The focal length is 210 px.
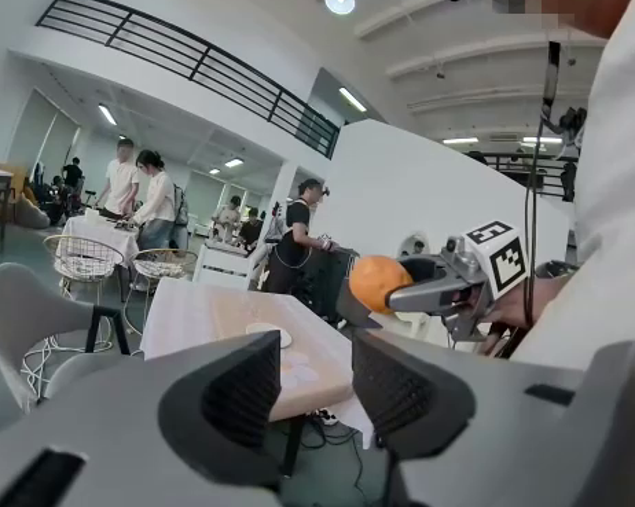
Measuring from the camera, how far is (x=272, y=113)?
3.223 meters

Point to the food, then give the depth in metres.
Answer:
(377, 283), 0.236 metres

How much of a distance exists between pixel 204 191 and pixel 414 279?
7.846m

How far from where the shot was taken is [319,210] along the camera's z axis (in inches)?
161.22

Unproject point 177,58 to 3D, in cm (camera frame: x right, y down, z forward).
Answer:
(-221.2, -297.4, 201.6)

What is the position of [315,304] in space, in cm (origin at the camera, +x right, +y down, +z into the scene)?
(-2.8, 69.6, 281.0)

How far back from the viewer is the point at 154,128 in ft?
11.840

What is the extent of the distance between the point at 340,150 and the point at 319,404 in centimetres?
431.0

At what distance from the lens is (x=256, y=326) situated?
2.299 ft

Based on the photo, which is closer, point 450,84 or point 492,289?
point 492,289

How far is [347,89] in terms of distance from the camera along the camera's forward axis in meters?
4.532

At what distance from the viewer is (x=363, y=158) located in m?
3.474

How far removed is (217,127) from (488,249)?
374.8 cm

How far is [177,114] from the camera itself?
2683mm

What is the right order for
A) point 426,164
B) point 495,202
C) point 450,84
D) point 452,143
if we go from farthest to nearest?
point 452,143
point 450,84
point 426,164
point 495,202

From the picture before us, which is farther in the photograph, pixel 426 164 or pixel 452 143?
pixel 452 143

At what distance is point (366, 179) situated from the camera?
337.8 cm

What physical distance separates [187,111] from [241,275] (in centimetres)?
287.0
